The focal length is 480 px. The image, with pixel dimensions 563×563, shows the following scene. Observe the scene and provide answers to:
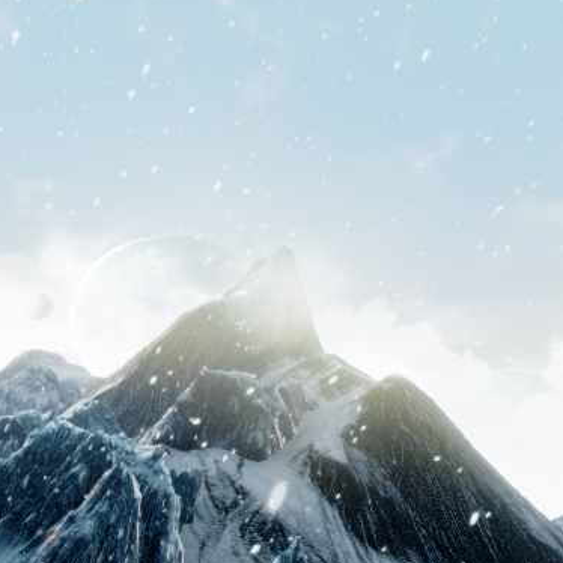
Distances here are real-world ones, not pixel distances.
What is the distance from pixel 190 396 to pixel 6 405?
5796 cm

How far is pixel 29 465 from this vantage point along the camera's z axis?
14741mm

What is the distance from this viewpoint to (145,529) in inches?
516

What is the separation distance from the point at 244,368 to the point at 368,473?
67.2 ft

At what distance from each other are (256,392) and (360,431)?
17.9 feet

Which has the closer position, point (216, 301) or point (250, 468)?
point (250, 468)

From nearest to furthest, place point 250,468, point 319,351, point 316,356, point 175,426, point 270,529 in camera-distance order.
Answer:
1. point 270,529
2. point 250,468
3. point 175,426
4. point 316,356
5. point 319,351

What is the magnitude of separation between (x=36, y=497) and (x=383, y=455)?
12695 mm

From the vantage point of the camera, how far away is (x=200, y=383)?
901 inches

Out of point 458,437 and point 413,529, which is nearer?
point 413,529

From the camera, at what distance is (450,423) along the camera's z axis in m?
24.1

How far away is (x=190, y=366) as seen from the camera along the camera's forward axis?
39056 millimetres

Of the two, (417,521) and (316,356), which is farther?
(316,356)

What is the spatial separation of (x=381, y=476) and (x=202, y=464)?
7168 millimetres

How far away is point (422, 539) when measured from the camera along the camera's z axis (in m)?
15.8

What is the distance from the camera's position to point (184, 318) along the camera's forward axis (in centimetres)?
4543

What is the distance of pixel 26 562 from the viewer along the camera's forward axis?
11576 mm

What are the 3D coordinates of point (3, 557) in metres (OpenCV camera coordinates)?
(-6.43, 6.64, 11.83)

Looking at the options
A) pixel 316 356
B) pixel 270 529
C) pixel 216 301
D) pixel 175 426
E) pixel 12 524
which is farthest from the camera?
pixel 216 301

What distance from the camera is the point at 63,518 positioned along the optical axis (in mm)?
13084

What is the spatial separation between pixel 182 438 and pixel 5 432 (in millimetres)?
14765

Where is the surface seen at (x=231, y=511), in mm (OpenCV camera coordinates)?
(-1651, 7977, 16109)

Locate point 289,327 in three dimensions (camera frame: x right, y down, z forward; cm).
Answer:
(92, 422, 4007)
